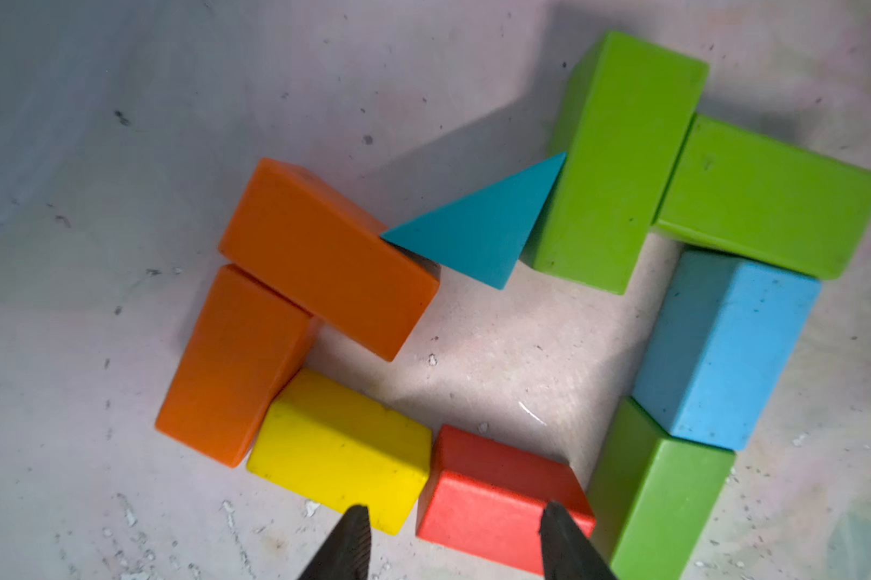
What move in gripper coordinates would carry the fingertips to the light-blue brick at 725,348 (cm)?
8.5 cm to the right, 2.2 cm up, 3.3 cm forward
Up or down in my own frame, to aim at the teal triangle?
up
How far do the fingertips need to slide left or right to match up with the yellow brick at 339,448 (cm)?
3.9 cm to the left
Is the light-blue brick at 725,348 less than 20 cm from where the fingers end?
yes
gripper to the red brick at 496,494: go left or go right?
right
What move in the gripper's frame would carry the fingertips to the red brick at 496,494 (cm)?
1.4 cm to the right, 2.9 cm down, 2.3 cm forward
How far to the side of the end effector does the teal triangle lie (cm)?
0.7 cm to the right
